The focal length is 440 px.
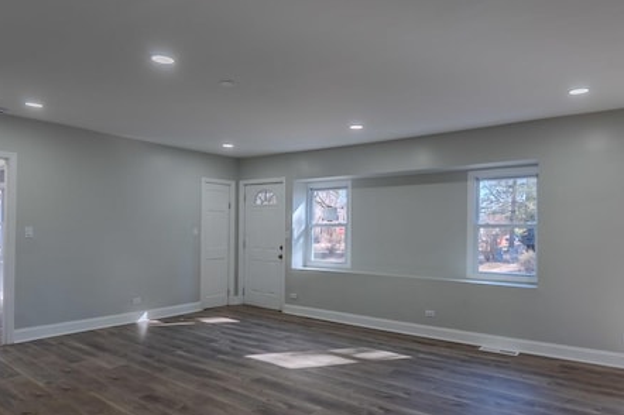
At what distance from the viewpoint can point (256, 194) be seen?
7.70 metres

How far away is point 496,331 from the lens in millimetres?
4995

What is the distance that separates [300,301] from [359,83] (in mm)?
4115

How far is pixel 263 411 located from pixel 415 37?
9.36 feet

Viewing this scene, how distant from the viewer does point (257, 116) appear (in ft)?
15.9

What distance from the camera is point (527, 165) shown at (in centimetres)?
508

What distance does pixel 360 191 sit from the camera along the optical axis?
21.6 ft

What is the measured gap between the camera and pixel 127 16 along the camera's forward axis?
265 cm

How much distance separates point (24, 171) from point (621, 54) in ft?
19.7

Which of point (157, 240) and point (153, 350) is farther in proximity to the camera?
point (157, 240)

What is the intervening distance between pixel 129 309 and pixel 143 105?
314 cm

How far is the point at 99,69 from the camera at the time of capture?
3555 mm

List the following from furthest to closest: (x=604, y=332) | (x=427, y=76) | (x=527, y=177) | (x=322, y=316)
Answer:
1. (x=322, y=316)
2. (x=527, y=177)
3. (x=604, y=332)
4. (x=427, y=76)

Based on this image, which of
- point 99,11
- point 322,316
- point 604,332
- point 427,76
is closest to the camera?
point 99,11

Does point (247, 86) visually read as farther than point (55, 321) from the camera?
No

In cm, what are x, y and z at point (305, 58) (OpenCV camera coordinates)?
(-4, -107, 321)

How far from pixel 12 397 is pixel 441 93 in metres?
4.40

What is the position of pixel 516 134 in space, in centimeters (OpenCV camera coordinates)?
(234, -82, 493)

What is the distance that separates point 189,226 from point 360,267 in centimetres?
280

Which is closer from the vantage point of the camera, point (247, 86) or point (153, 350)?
point (247, 86)

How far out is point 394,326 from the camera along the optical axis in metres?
5.84

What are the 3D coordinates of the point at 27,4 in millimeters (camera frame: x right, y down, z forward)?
(-1577, -1121, 2558)

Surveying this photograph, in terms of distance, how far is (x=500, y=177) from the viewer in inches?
210
